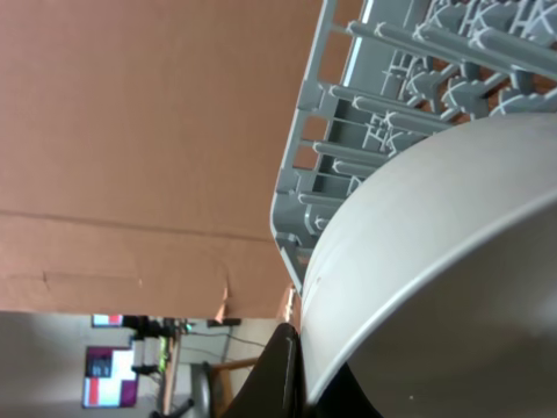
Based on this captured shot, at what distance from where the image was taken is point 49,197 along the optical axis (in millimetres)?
466

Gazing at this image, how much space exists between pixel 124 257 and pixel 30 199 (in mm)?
129

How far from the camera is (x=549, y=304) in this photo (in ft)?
0.385

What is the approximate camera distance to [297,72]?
46.0cm

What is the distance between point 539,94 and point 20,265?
22.64 inches

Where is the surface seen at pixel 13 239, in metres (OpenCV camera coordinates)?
(-0.322, 0.037, 0.479)

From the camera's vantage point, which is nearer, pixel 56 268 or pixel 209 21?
pixel 209 21

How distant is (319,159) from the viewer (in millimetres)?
415

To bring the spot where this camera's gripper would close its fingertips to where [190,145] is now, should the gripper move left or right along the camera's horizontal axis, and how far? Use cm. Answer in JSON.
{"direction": "left", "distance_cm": 11.3}

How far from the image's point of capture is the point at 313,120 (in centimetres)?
41.5

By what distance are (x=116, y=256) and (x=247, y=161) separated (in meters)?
0.216

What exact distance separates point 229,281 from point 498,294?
0.488 m

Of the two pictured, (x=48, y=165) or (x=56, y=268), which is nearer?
(x=48, y=165)

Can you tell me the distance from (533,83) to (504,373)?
194mm

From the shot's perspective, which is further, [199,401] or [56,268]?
[199,401]

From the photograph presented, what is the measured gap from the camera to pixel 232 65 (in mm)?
442

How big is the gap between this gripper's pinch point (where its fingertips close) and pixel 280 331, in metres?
0.009

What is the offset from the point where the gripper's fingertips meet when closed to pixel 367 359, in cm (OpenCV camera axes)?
(2.4, 1.7, 3.0)

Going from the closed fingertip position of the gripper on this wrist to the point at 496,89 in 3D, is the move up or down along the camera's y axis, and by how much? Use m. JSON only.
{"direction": "up", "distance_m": 0.123}

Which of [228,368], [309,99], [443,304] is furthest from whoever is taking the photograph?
[228,368]

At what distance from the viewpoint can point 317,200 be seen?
41.1cm

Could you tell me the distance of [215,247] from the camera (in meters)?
0.546

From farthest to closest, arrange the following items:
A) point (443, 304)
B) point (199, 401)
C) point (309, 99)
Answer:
point (199, 401) > point (309, 99) > point (443, 304)

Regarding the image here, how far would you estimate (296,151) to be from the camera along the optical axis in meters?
0.412

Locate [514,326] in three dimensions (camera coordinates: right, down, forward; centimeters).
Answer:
(8.0, 4.0, 12.2)

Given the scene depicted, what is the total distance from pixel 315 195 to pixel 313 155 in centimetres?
4.7

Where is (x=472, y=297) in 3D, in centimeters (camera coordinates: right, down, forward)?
(6.5, 3.0, 12.1)
